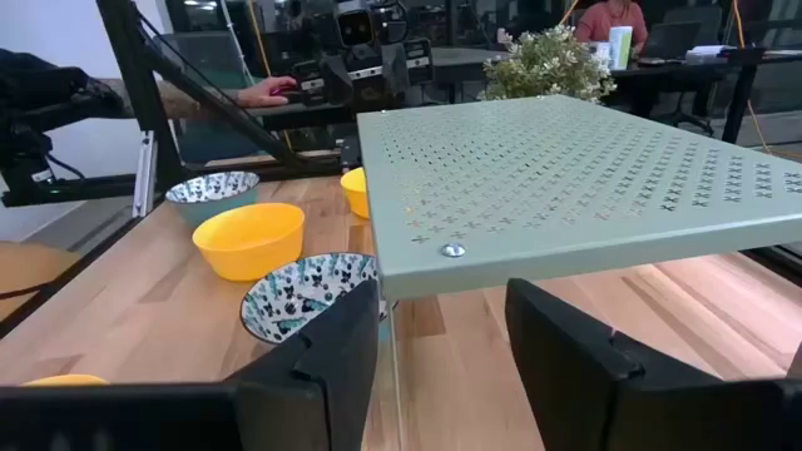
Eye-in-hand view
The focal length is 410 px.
- Someone directly behind the camera, looking where it looks, wants to face the pale green perforated metal stand near column 567, row 187. Should they turn right or left?
- right
- Which side edge, left or right, would the pale green perforated metal stand near column 567, row 187 leave the frame through if it took the shortest horizontal path out?
- right
